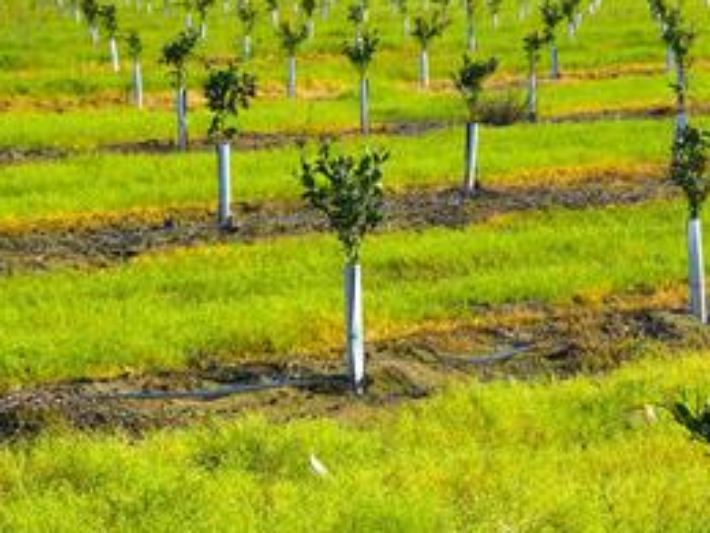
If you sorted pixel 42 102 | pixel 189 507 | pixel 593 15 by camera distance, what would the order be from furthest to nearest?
pixel 593 15
pixel 42 102
pixel 189 507

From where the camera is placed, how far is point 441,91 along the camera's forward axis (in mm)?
47248

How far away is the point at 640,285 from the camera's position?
21497mm

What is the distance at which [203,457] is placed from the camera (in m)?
14.1

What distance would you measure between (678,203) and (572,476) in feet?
45.8

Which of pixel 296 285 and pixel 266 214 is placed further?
pixel 266 214

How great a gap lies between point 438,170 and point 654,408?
1531cm

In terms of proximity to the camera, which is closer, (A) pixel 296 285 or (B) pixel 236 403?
(B) pixel 236 403

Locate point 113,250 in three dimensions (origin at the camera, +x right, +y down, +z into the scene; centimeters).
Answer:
(-304, -21, 2390)

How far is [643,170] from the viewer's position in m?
30.8

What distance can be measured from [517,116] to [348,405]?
913 inches

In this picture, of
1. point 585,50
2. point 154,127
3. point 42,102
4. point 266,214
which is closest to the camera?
point 266,214

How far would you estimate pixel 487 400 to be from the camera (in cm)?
1561

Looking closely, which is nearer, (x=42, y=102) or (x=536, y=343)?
(x=536, y=343)

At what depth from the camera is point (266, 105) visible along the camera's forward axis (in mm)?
40715

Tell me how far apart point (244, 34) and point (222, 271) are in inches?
1327

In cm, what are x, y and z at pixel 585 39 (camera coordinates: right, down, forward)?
(729, -715, 5990)

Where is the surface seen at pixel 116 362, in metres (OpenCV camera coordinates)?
(-2.20, 0.88, 17.60)

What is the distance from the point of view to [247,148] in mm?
33863

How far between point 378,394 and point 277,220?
386 inches

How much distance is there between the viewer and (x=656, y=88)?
44390 millimetres

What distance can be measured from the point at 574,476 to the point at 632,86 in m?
32.9

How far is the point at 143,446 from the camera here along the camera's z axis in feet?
47.1
